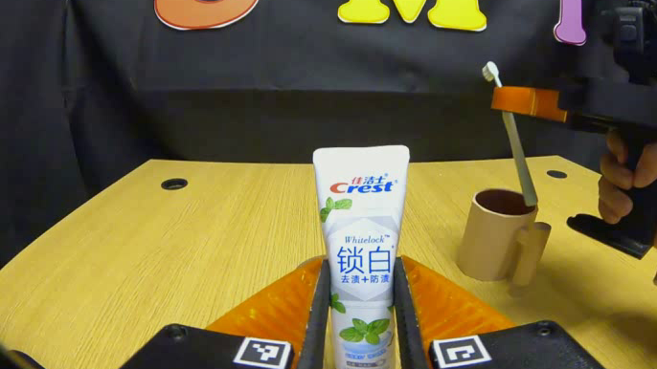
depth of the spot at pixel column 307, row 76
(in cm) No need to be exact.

Close to 56 cm.

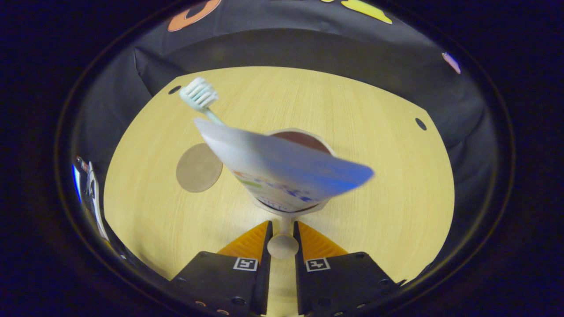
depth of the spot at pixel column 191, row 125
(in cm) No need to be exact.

Close to 22 cm.

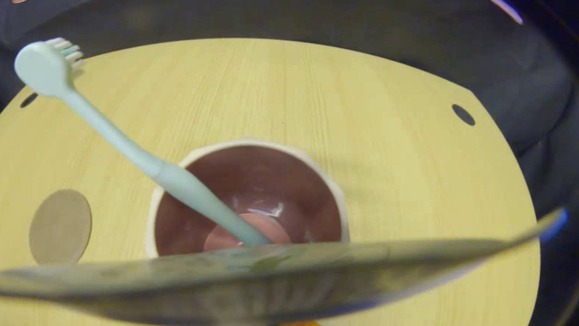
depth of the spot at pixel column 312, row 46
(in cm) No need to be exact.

Close to 36 cm.

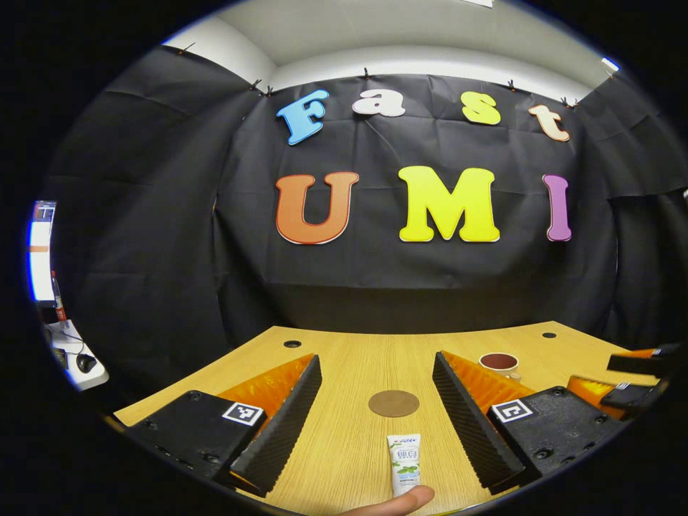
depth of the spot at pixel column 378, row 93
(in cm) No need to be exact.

Close to 73 cm.

